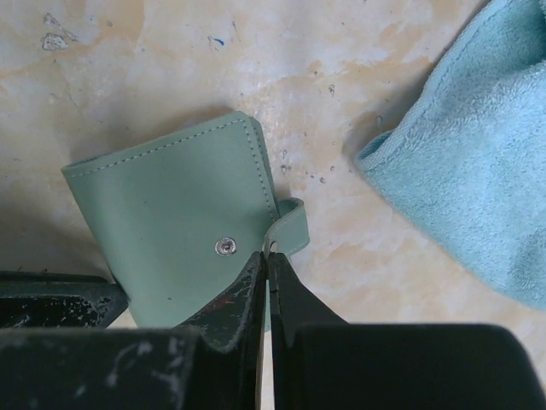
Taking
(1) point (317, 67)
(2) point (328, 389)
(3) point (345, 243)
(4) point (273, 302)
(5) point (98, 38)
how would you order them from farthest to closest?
(3) point (345, 243) > (1) point (317, 67) > (5) point (98, 38) > (4) point (273, 302) > (2) point (328, 389)

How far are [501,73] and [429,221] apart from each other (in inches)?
3.13

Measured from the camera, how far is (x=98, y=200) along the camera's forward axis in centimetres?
14.2

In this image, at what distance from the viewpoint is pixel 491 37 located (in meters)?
0.176

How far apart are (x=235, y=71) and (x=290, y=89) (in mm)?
25

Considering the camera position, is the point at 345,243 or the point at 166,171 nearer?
the point at 166,171

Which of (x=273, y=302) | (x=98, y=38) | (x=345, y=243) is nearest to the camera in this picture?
(x=273, y=302)

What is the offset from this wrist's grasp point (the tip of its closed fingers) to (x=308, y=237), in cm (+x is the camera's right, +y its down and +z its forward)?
(1.8, -0.6, 2.5)

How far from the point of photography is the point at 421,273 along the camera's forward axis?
223mm

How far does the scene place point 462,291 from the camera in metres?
0.240

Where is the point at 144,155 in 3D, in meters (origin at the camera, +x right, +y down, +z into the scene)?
(-0.048, -0.019, 0.140)

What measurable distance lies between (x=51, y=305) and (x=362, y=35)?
165 mm

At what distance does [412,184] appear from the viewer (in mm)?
176

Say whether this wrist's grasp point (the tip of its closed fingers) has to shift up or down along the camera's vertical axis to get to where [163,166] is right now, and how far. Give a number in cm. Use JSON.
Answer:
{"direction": "up", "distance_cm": 3.6}

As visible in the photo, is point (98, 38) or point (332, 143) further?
point (332, 143)

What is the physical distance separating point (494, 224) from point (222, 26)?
182 mm

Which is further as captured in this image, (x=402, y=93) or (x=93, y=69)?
(x=402, y=93)

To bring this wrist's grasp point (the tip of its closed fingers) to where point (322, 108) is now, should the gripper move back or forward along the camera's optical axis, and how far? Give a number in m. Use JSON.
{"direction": "forward", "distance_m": 0.020}

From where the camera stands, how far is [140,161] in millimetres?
140

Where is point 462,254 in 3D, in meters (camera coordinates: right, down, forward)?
(0.109, 0.028, 0.209)

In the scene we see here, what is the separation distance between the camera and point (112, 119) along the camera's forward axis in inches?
5.75

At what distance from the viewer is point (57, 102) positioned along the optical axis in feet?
0.456

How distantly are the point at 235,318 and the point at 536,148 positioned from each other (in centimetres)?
18.8

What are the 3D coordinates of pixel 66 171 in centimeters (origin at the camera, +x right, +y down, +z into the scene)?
(-7.8, -1.3, 14.0)

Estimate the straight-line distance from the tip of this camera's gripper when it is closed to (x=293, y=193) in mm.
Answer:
43

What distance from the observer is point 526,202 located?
0.670ft

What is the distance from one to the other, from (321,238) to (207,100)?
90 mm
